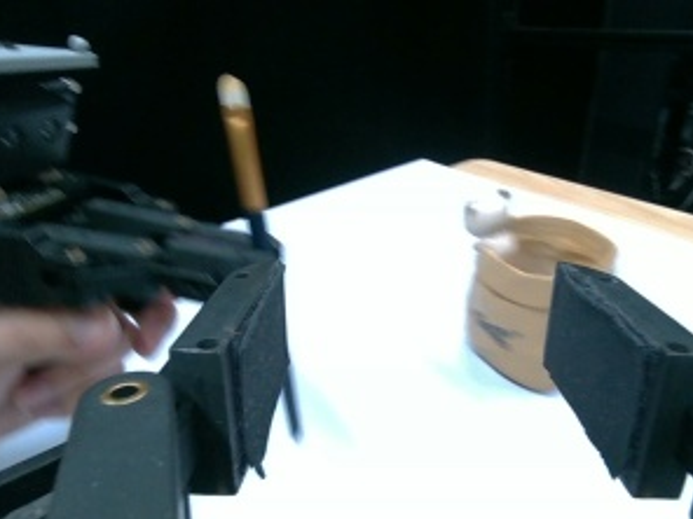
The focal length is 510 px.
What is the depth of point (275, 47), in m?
1.232
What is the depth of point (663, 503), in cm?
22.1
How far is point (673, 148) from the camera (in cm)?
171.2
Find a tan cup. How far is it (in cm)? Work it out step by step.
Location: (549, 239)
Edge pixels: (492, 365), (563, 218)
Size in the image = √((563 - 492)² + (365 - 218)²) = 163 px
Real size ≈ 9.7 cm
Depth = focal length · real size / size in the image = 510 · 9.7 / 163 = 30.3 cm
